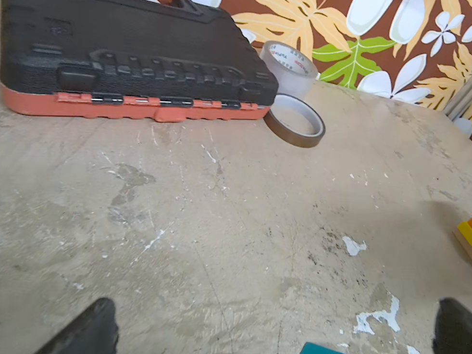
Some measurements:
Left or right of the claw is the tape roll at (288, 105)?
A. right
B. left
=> A
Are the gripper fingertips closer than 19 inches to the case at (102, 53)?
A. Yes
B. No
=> A
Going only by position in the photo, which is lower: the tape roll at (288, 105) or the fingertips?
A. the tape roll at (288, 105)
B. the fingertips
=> B
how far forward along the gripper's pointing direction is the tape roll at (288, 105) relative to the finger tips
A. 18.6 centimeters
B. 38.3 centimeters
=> B
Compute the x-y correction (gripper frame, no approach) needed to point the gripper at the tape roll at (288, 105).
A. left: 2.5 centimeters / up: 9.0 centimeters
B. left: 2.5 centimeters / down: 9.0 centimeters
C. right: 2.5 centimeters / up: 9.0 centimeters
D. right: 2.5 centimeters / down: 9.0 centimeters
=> D
